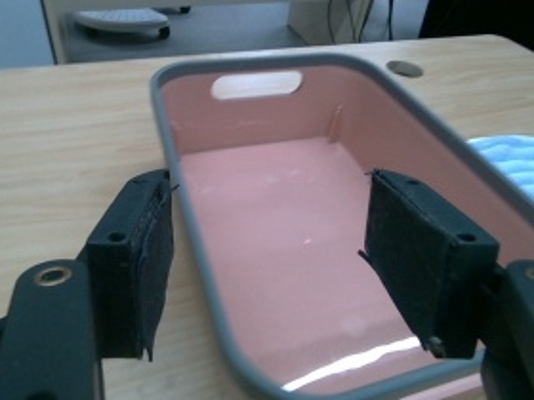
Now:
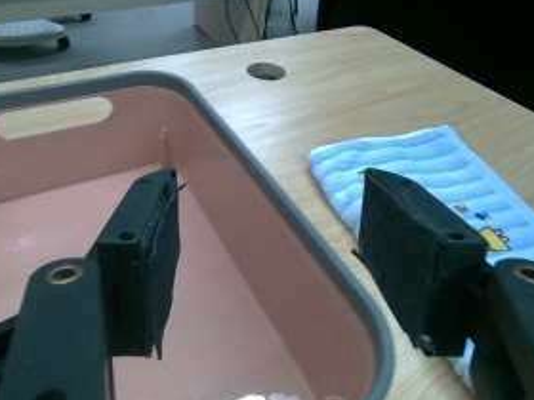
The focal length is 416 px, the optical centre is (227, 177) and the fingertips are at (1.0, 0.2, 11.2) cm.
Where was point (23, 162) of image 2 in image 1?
[224, 120]
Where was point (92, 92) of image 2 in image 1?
[290, 66]
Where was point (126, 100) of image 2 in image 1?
[314, 76]
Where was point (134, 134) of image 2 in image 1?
[312, 107]
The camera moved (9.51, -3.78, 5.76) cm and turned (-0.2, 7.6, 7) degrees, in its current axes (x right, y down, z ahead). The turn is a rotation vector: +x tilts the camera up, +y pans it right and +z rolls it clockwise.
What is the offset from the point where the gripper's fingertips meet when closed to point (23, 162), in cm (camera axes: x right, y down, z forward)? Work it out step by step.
In image 1: (224, 120)
Lens distortion: small
Without the rotation = (224, 120) rotated by (0.2, -7.6, -7) degrees = (161, 122)
Shift in x = 161 - 23 = 138 px
Pixels from centre = 161 - 227 = -66 px
Depth = (focal length * move right - pixels from centre * move ahead) / shift = (416 * 9.51 - (-66) * 5.76) / 138 = (3956.16 - (-380.16)) / 138 = 4336.32 / 138 = 31.4 cm
Right of the camera = (x - centre x) * depth / focal length = (23 - 227) * 31.4 / 416 = -15.4 cm
Down from the camera = (y - centre y) * depth / focal length = (162 - 177) * 31.4 / 416 = -1.1 cm
Offset = (right, down, depth) - fingertips = (-15.4, -1.1, 31.4) - (1.0, 0.2, 11.2) = (-16.4, -1.3, 20.2) cm
Between the fingers? no
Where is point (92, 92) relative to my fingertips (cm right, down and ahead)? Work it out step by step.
In image 1: (290, 66)
Lens distortion: small
Without the rotation = (290, 66) rotated by (0.2, -7.6, -7) degrees = (221, 62)
Shift in x = 221 - 92 = 129 px
Pixels from centre = 221 - 227 = -6 px
Depth = (focal length * move right - pixels from centre * move ahead) / shift = (416 * 9.51 - (-6) * 5.76) / 129 = (3956.16 - (-34.56)) / 129 = 3990.72 / 129 = 30.9 cm
Right of the camera = (x - centre x) * depth / focal length = (92 - 227) * 30.9 / 416 = -10.0 cm
Down from the camera = (y - centre y) * depth / focal length = (92 - 177) * 30.9 / 416 = -6.3 cm
Offset = (right, down, depth) - fingertips = (-10.0, -6.3, 30.9) - (1.0, 0.2, 11.2) = (-11.0, -6.5, 19.7) cm
Between the fingers? no
